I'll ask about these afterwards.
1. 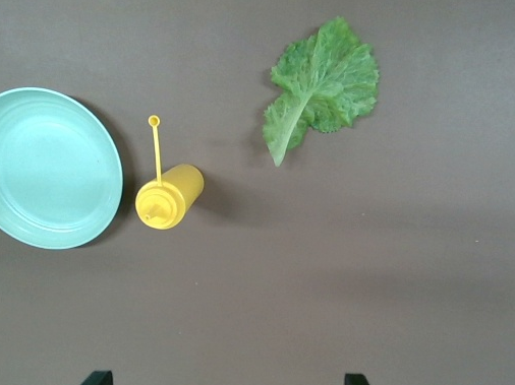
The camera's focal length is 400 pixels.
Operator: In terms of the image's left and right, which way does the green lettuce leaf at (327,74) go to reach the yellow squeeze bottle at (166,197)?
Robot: left
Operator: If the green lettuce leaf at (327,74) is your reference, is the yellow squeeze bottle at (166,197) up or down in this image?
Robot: down
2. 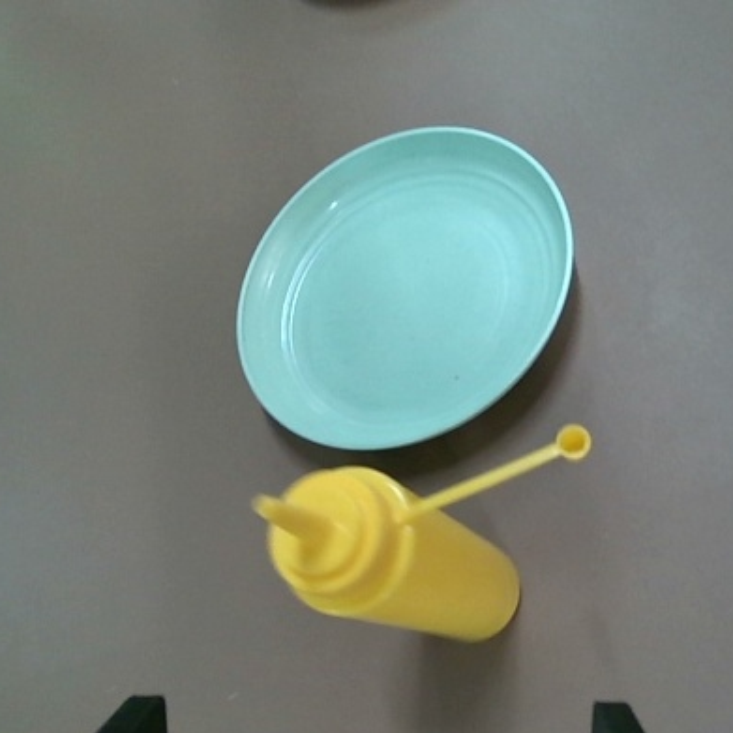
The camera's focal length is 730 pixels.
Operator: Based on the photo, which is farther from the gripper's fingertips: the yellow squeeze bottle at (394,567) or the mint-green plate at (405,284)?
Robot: mint-green plate
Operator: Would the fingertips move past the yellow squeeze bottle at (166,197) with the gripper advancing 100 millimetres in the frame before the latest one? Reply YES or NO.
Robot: NO.
